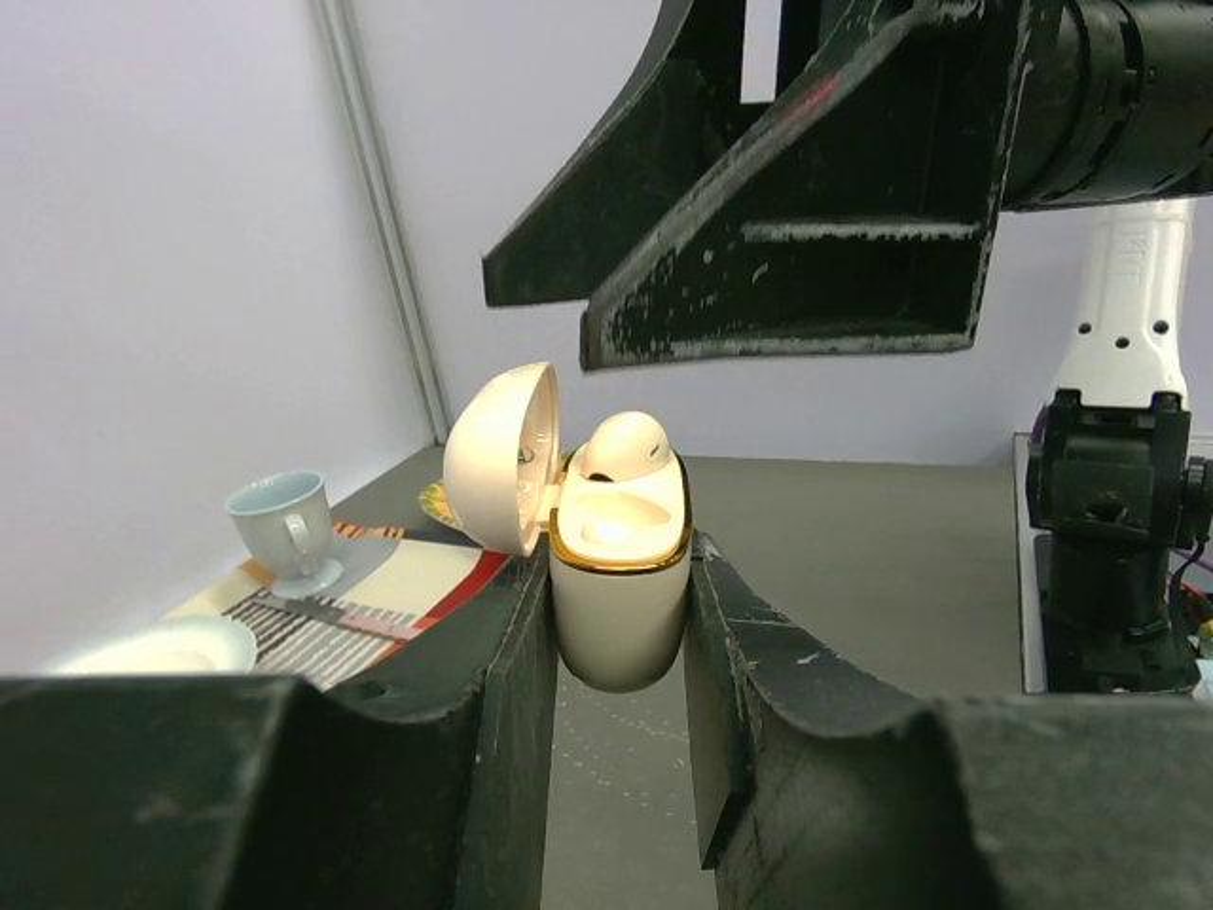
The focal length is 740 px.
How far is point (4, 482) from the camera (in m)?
0.597
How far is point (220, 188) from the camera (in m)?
0.757
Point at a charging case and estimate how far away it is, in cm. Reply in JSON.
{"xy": [616, 535], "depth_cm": 11.7}
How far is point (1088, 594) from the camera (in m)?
0.443
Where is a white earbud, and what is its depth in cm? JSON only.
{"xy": [630, 444], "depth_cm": 13.4}
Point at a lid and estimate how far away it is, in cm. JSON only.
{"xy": [503, 446], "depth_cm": 11.3}
